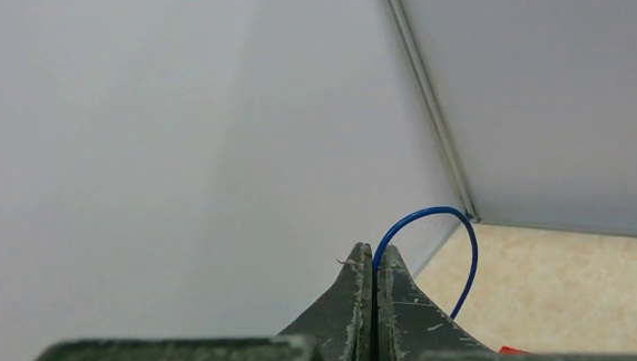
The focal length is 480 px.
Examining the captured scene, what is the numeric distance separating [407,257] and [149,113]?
60.7cm

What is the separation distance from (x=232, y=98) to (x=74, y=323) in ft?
1.276

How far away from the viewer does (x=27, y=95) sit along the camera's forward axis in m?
0.628

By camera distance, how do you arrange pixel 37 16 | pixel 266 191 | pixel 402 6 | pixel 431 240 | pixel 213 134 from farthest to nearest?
pixel 431 240 → pixel 402 6 → pixel 266 191 → pixel 213 134 → pixel 37 16

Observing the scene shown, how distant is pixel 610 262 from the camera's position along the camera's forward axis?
805 mm

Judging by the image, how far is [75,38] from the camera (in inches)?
25.91

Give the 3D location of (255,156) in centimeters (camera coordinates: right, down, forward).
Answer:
(-10.2, -3.9, 82.2)

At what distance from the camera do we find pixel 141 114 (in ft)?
2.325

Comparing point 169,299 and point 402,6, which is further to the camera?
point 402,6

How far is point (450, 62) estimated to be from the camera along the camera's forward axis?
3.281 ft

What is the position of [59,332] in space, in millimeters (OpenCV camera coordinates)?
(-329, 196, 650)

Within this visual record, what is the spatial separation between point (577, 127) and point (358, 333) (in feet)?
3.074

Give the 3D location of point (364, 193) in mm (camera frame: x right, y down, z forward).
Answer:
(96, 27, 977)

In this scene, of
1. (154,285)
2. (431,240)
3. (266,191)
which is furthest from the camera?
(431,240)

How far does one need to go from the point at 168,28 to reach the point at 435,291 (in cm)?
68.0

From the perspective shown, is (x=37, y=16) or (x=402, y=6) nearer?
(x=37, y=16)

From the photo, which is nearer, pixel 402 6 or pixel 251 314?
pixel 251 314

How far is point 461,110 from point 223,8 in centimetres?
54.7

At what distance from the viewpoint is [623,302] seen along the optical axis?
71.9cm

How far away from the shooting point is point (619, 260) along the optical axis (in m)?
0.799

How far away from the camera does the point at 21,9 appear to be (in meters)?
0.623

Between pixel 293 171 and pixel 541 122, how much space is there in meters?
0.502

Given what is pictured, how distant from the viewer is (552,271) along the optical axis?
2.805ft
